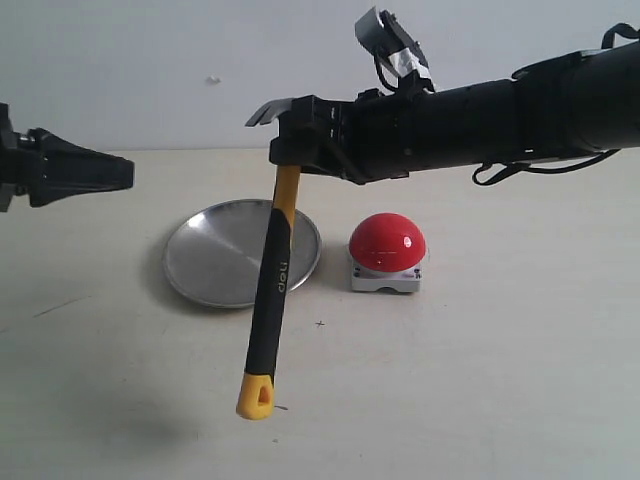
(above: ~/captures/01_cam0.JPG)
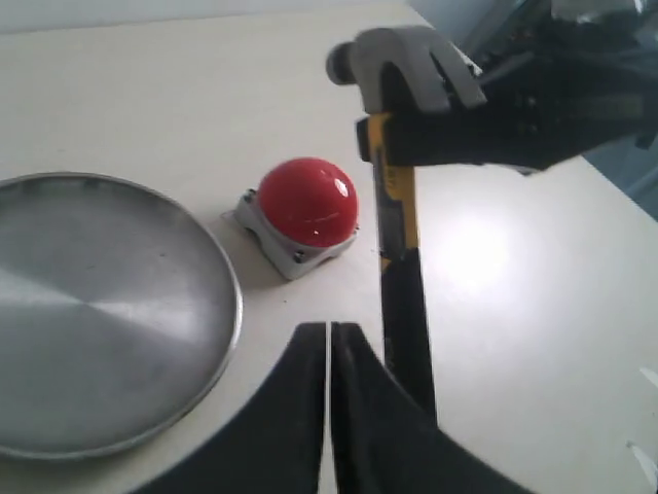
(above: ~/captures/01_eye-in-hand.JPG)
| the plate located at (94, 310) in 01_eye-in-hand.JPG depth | 13.2 inches |
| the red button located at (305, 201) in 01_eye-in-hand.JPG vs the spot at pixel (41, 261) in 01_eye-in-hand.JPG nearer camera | the spot at pixel (41, 261) in 01_eye-in-hand.JPG |
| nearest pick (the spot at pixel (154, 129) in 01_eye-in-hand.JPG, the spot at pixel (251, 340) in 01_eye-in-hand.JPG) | the spot at pixel (251, 340) in 01_eye-in-hand.JPG |
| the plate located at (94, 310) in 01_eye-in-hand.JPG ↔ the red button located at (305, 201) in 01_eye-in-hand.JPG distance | 6.7 inches |
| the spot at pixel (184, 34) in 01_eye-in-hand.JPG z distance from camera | 23.1 inches |
